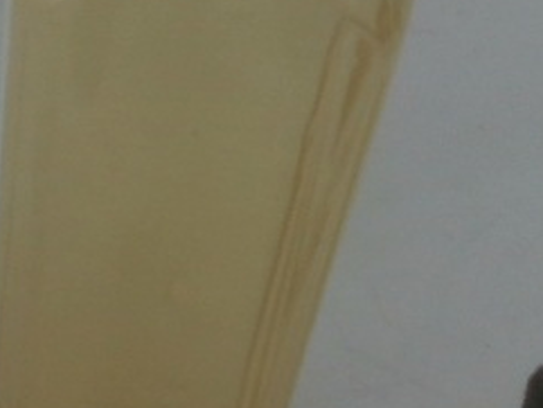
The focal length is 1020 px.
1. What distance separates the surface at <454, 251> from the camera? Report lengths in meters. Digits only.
0.317
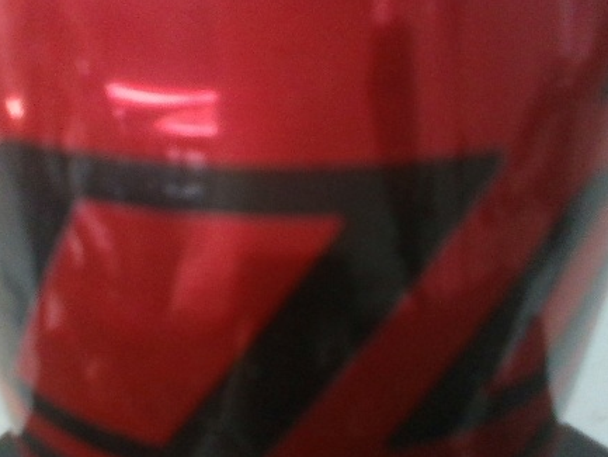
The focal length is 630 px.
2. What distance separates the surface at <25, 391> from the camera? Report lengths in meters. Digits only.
0.193
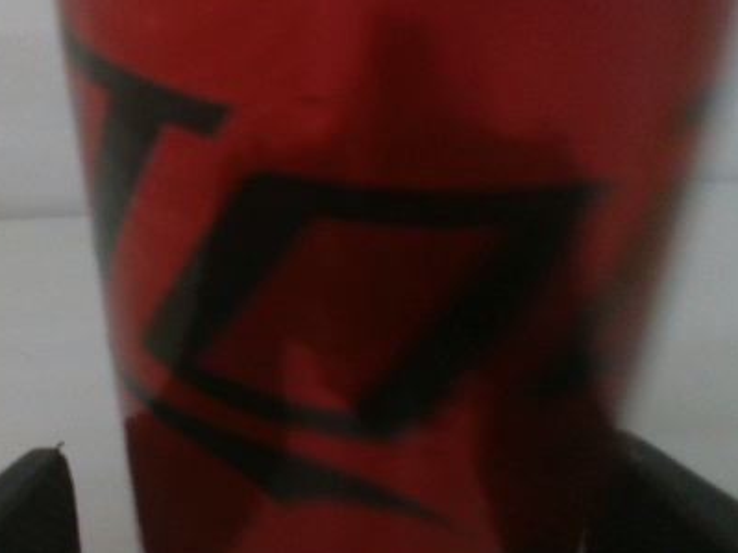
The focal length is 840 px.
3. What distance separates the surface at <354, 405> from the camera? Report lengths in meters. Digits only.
0.211
